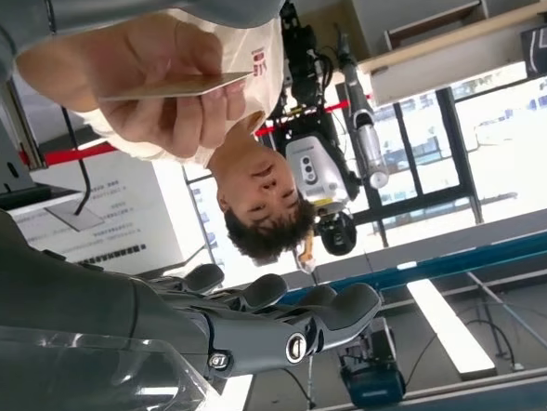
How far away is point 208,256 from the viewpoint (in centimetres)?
570.5

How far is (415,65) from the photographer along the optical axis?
279.8 cm

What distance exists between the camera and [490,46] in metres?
2.758

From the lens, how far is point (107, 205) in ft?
16.140

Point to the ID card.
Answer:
(171, 86)

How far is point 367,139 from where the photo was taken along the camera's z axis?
1.850 meters

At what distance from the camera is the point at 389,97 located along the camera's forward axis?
2.845m

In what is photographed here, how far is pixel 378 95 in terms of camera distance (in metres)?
2.849

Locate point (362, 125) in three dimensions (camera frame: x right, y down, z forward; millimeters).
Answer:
(405, -363, 1847)

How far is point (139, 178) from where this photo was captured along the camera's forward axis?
489.5cm
